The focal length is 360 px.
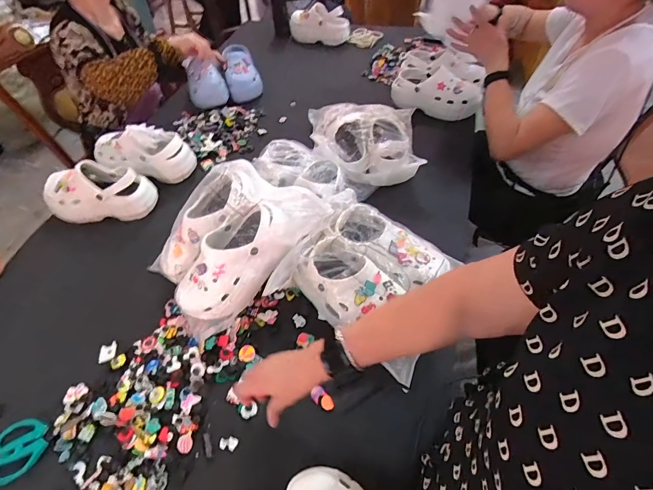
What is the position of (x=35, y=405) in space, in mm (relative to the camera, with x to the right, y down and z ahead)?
(-531, 293, 655)

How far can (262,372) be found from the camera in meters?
0.52

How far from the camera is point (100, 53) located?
99.1cm

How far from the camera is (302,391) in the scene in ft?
1.61

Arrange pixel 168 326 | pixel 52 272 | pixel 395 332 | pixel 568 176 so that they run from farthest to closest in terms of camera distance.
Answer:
pixel 568 176
pixel 52 272
pixel 168 326
pixel 395 332

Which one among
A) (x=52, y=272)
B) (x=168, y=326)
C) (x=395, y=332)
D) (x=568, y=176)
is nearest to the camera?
(x=395, y=332)

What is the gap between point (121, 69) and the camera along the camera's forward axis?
0.94 metres

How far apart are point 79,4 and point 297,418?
1.25m

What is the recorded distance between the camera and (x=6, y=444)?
1.875 ft

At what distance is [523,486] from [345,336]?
261 mm

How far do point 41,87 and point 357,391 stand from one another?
59.40 inches

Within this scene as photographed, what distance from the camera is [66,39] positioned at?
38.09 inches

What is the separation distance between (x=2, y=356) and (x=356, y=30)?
1.47 metres

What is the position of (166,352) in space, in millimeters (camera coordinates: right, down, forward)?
(-287, 193, 645)

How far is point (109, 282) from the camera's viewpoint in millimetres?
785

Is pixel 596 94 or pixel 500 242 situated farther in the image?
pixel 500 242

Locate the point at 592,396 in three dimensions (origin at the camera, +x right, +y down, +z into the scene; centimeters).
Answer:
(15.9, 9.1, 21.5)

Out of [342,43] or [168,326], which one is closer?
[168,326]

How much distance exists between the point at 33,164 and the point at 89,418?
2.33 metres

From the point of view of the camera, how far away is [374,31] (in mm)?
1389

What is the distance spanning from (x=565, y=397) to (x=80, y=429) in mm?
682

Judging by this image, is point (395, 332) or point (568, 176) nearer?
point (395, 332)

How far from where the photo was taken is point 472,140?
3.559 feet
